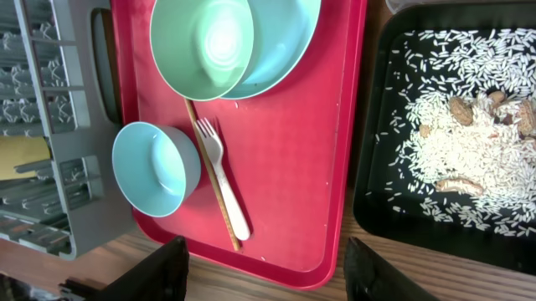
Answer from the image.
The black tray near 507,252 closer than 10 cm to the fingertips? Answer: No
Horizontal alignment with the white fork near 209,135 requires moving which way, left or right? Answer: The answer is left.
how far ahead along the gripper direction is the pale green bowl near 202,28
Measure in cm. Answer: 26.0 cm from the fingertips.
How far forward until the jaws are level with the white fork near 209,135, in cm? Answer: Around 23.3 cm forward.
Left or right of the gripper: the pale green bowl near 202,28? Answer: left
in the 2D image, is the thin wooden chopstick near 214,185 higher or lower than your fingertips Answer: The thin wooden chopstick near 214,185 is higher in the 2D image.
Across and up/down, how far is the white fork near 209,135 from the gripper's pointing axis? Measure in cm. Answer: To center the white fork near 209,135 on the tool axis, the gripper moves 6.9 cm left and 4.9 cm down.
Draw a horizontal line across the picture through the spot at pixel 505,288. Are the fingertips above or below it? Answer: The fingertips appear above the spot at pixel 505,288 in the picture.
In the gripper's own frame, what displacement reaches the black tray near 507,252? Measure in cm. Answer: Using the gripper's own axes, the move from the fingertips to the black tray near 507,252 is 20.1 cm right, 10.0 cm down and 9.9 cm forward.
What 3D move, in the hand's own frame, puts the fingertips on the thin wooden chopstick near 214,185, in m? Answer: The gripper should go 0.065 m left, 0.110 m down and 0.218 m forward.
